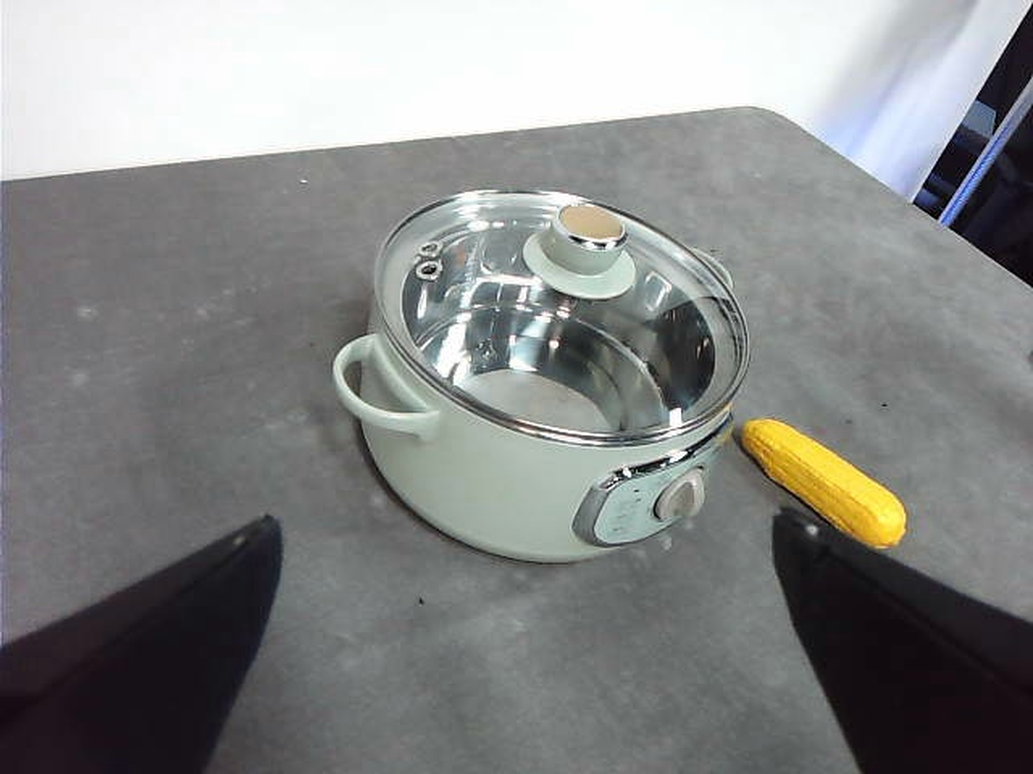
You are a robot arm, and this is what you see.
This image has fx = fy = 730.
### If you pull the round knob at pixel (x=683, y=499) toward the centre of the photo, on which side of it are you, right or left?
Left.

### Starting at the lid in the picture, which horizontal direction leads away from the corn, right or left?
Left.

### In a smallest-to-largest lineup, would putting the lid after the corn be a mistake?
No.

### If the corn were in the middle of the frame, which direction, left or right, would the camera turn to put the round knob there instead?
Left.

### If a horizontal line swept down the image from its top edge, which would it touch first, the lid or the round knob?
The lid.

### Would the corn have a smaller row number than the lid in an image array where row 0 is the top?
No.

